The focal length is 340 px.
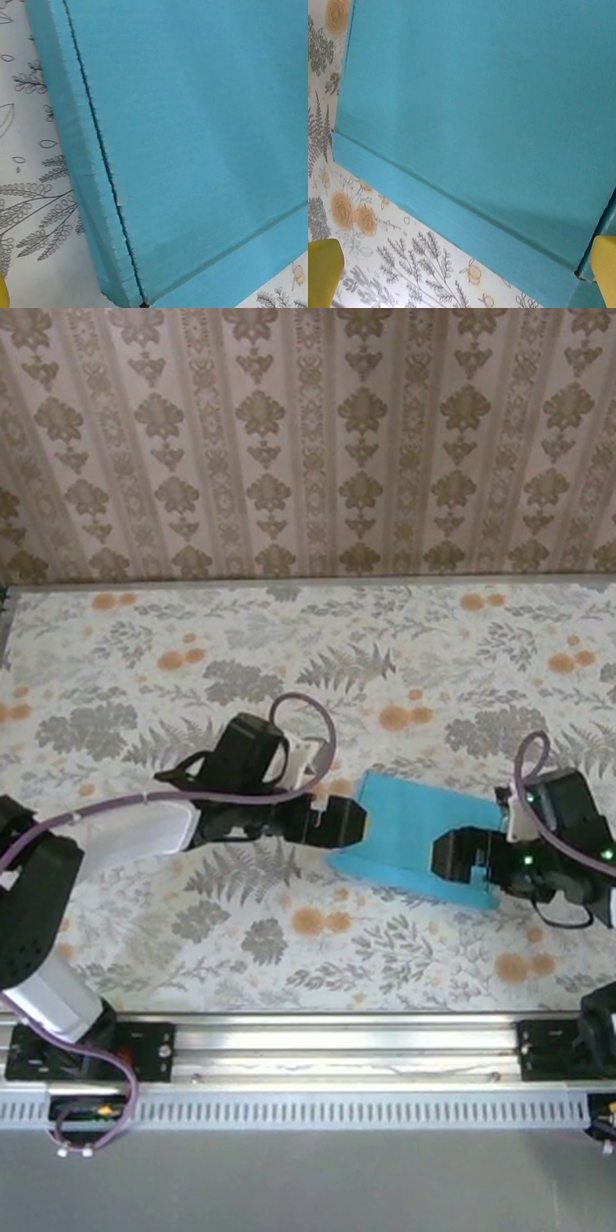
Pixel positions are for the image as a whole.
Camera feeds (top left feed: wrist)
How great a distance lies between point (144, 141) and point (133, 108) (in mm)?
14

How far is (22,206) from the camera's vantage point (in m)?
0.136

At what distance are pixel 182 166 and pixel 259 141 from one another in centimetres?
5.4

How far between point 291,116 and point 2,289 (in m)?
0.168

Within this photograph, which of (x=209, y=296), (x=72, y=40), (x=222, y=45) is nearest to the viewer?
(x=72, y=40)

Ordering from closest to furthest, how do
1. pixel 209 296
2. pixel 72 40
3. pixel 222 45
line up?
pixel 72 40
pixel 209 296
pixel 222 45

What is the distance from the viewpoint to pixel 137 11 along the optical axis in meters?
0.142

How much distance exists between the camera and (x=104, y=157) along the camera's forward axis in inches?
5.01

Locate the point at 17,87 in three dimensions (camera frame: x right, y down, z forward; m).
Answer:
(-0.054, -0.027, 0.139)

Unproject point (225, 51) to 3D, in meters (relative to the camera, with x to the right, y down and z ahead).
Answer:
(0.036, -0.051, 0.171)

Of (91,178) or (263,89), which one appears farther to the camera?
(263,89)

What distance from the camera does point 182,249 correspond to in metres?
0.141

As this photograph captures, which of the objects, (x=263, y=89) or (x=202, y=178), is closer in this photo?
(x=202, y=178)

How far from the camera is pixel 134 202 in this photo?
131 millimetres

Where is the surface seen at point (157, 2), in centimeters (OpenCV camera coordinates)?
(0.2, -6.5, 14.9)

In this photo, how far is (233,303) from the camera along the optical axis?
6.09 inches

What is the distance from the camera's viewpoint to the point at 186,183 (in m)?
0.147

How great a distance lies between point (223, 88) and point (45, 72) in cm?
8.2

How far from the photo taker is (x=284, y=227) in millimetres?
183

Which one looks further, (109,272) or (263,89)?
(263,89)

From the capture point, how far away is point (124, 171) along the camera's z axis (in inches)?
5.11

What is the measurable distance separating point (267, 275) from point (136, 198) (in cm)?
8.9

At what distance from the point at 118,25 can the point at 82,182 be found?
63 mm
